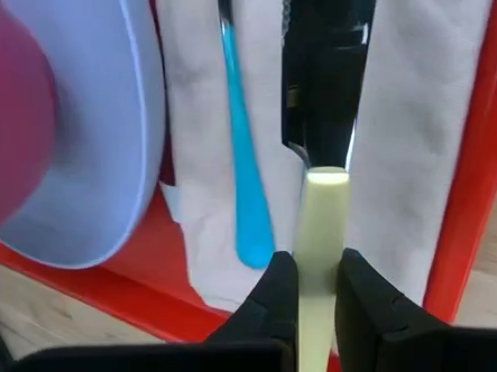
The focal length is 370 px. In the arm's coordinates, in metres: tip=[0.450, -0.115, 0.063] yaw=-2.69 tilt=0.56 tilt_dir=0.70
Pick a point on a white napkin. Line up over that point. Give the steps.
White napkin: pixel (412, 133)
Spot straight below the gripper: (359, 207)
Error right in the image ~ 0.014 m
Error up in the image ~ 0.032 m
Image right, in the arm's axes = (cos(yaw), sin(yaw)) = (cos(-2.69), sin(-2.69)) = (-0.900, -0.436)
Image up, in the arm's axes = (-sin(yaw), cos(yaw)) = (0.436, -0.900)
Move = error right * image right + error up * image up = 0.014 * (-0.900, -0.436) + 0.032 * (0.436, -0.900) = (0.001, -0.035) m
Target = tip + move = (0.450, -0.115) + (0.001, -0.035) = (0.451, -0.150) m
Length of the move = sqrt(0.001**2 + (-0.035)**2) = 0.035 m
Lined up already (within 0.02 m)? 0.035 >= 0.02, so no
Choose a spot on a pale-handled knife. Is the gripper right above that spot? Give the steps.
Pale-handled knife: pixel (321, 224)
Spot straight below the gripper: (359, 207)
Error right in the image ~ 0.005 m (measured parallel to the ground, though from here the point appears left of the landing spot)
Error up in the image ~ 0.019 m (measured parallel to the ground, though from here the point appears below the landing spot)
Image right, in the arm's axes = (cos(yaw), sin(yaw)) = (cos(-2.69), sin(-2.69)) = (-0.900, -0.436)
Image up, in the arm's axes = (-sin(yaw), cos(yaw)) = (0.436, -0.900)
Move = error right * image right + error up * image up = 0.005 * (-0.900, -0.436) + 0.019 * (0.436, -0.900) = (0.004, -0.019) m
Target = tip + move = (0.450, -0.115) + (0.004, -0.019) = (0.454, -0.134) m
Length of the move = sqrt(0.004**2 + (-0.019)**2) = 0.019 m
Lined up (within 0.02 m)? 0.019 < 0.02, so yes
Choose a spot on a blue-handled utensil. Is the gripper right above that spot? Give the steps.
Blue-handled utensil: pixel (244, 168)
Spot straight below the gripper: (359, 207)
Error right in the image ~ -0.053 m
Error up in the image ~ 0.006 m
Image right, in the arm's axes = (cos(yaw), sin(yaw)) = (cos(-2.69), sin(-2.69)) = (-0.900, -0.436)
Image up, in the arm's axes = (-sin(yaw), cos(yaw)) = (0.436, -0.900)
Move = error right * image right + error up * image up = -0.053 * (-0.900, -0.436) + 0.006 * (0.436, -0.900) = (0.050, 0.018) m
Target = tip + move = (0.450, -0.115) + (0.050, 0.018) = (0.500, -0.097) m
Length of the move = sqrt(0.050**2 + 0.018**2) = 0.053 m
Lined up (within 0.02 m)? 0.053 >= 0.02, so no
